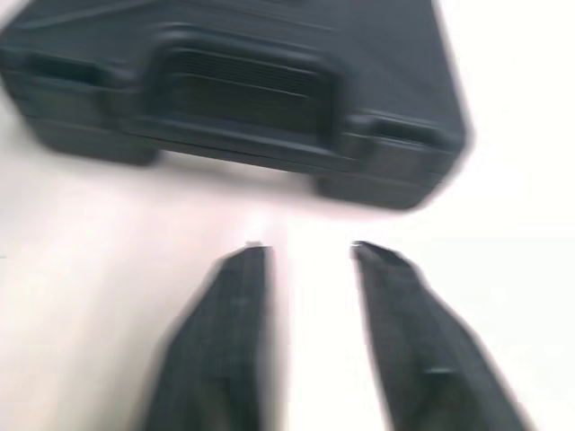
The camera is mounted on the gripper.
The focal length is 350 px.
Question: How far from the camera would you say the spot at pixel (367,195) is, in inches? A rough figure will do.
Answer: Roughly 8in

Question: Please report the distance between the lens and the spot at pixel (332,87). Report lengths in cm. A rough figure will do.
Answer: Roughly 16cm

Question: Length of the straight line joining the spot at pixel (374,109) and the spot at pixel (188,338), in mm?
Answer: Roughly 131mm

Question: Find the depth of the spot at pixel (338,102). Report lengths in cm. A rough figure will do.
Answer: Roughly 16cm

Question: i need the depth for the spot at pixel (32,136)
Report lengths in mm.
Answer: Roughly 190mm

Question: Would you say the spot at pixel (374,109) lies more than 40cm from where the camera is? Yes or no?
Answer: No

